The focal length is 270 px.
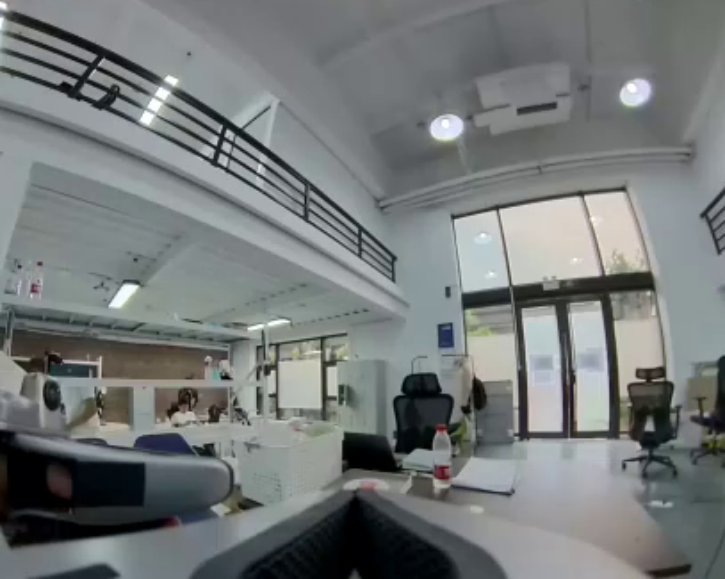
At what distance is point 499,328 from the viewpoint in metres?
4.378

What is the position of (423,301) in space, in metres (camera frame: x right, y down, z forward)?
(1.122, 0.212, 4.963)

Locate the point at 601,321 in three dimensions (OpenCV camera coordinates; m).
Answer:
(3.901, 0.307, 3.580)

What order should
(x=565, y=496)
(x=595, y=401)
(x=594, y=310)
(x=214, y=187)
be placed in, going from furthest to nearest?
(x=594, y=310)
(x=595, y=401)
(x=214, y=187)
(x=565, y=496)

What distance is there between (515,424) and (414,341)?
228.9 centimetres

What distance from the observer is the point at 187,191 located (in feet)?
6.195

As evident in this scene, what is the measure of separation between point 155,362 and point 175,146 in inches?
226.65

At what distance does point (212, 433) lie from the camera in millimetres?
1783

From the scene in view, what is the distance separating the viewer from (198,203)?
6.412 feet

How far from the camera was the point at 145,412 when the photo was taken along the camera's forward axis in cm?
473.6

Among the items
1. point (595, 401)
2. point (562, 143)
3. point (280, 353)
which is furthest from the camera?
point (280, 353)

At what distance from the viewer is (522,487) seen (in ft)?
2.179

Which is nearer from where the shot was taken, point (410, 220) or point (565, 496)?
point (565, 496)

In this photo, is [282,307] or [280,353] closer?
[282,307]

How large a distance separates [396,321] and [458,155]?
3.547 meters

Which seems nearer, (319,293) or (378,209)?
(319,293)

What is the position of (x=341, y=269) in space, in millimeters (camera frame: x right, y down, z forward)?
(-267, -250, 3431)

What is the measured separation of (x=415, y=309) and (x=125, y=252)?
4.486 metres

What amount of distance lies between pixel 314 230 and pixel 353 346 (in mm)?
3014

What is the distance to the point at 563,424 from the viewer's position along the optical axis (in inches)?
131.17

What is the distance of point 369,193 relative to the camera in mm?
5395

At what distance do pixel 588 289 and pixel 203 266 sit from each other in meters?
5.719

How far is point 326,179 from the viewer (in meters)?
4.213
